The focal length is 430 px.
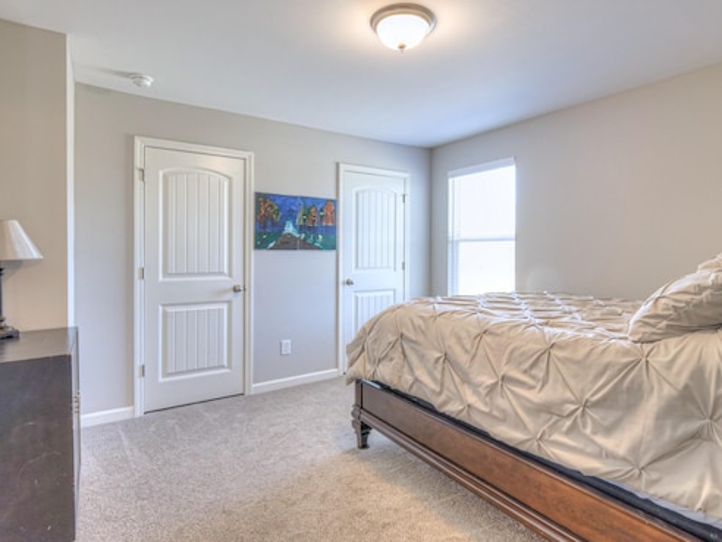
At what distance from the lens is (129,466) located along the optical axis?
8.41ft

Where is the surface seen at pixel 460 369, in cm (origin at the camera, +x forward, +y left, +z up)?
(198, -46, -45)

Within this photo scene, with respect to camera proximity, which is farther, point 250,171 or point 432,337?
point 250,171

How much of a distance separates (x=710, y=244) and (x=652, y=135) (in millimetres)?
829

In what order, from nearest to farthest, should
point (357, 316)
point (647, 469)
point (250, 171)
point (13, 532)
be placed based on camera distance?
1. point (647, 469)
2. point (13, 532)
3. point (250, 171)
4. point (357, 316)

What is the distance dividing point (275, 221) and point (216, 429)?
1.75 metres

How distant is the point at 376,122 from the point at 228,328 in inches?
87.5

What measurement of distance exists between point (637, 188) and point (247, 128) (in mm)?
3114

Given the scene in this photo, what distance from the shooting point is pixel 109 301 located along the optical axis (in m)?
3.24

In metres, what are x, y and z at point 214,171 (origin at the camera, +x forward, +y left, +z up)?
(3.58, 1.20, 0.83)

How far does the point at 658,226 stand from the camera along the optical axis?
9.36 feet

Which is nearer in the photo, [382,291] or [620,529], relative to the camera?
[620,529]

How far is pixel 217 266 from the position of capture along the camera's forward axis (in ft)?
11.9

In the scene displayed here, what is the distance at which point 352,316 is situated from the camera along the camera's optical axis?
14.3 ft

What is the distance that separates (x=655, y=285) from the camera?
287 centimetres

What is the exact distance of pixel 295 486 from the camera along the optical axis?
89.6 inches

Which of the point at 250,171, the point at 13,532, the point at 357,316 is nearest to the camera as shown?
the point at 13,532

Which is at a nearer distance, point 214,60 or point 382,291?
point 214,60

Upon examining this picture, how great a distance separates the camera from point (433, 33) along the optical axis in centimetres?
224

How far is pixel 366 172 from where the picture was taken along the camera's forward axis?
436 cm

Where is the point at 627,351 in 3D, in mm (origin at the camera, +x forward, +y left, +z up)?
(1354, -862, -260)

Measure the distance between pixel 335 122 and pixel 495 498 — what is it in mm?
3195

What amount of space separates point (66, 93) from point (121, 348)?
5.87 feet
